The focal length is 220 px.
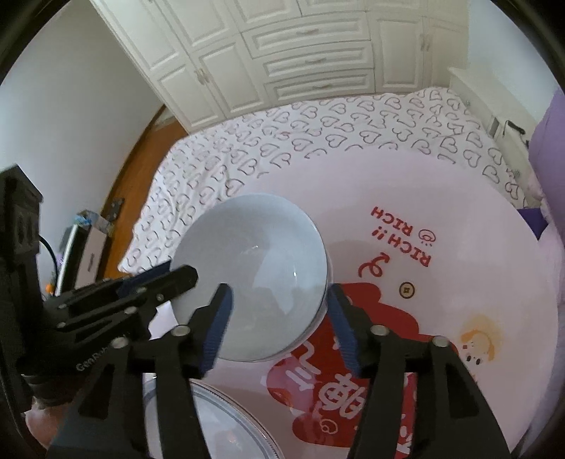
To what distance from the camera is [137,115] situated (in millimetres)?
2079

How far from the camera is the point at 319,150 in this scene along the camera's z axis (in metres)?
0.838

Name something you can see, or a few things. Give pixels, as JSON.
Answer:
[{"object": "rimmed plate", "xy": [226, 424]}]

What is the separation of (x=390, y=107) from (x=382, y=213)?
944 millimetres

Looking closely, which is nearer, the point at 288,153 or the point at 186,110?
the point at 288,153

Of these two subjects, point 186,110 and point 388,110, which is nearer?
point 388,110

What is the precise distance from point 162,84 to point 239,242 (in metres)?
1.746

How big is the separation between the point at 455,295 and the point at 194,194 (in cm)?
101.6

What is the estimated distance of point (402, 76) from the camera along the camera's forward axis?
1020 millimetres

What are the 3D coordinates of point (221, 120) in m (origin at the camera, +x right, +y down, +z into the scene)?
(-0.447, -0.897, 1.540)

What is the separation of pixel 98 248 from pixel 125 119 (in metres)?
1.671

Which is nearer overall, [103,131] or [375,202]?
[375,202]

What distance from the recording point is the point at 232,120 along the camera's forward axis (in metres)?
1.161

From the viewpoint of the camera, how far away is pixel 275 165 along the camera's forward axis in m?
0.882

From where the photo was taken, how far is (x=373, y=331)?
0.240ft

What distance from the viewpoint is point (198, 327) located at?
0.078 metres

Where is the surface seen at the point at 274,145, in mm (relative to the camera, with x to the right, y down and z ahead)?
(-15, -396, 938)

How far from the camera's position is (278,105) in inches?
55.25
